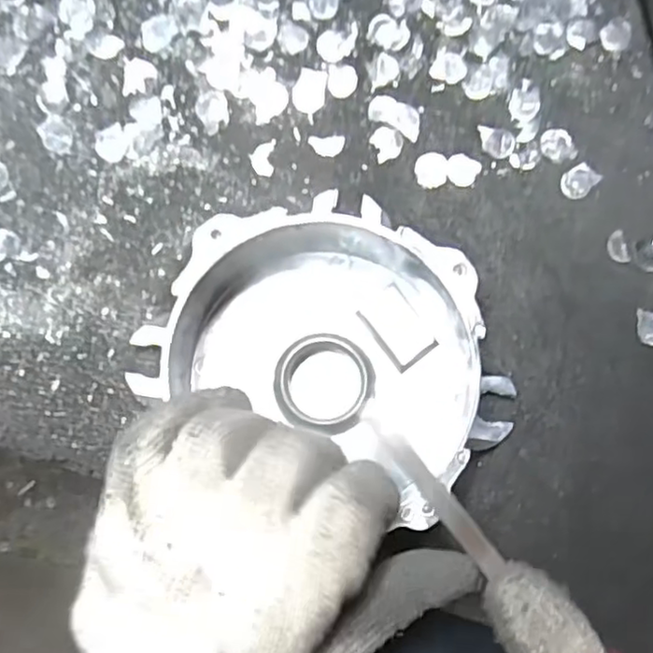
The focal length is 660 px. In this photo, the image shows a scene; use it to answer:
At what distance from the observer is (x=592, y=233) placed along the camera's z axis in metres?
0.315

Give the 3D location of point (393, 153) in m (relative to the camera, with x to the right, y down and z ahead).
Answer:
(0.033, -0.076, 0.327)

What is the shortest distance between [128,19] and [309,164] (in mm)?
106

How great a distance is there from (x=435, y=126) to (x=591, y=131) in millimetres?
74

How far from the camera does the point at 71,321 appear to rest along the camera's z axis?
314mm

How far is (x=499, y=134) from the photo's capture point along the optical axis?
1.076ft

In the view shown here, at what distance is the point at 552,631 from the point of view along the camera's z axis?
20.1cm

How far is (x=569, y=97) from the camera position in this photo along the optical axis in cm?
33.1

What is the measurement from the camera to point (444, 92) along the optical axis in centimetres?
33.4

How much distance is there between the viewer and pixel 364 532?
20.3 centimetres

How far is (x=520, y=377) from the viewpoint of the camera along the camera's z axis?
30.0 centimetres

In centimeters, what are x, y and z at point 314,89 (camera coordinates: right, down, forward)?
(-0.3, -10.5, 33.6)

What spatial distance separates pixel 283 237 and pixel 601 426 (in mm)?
165

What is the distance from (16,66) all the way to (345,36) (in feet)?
0.496

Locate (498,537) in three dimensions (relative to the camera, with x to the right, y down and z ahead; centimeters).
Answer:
(7.9, 9.7, 28.2)

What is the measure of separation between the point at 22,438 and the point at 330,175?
0.183 meters

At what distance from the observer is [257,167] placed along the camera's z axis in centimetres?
32.9

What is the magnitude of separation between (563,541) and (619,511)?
2.9cm
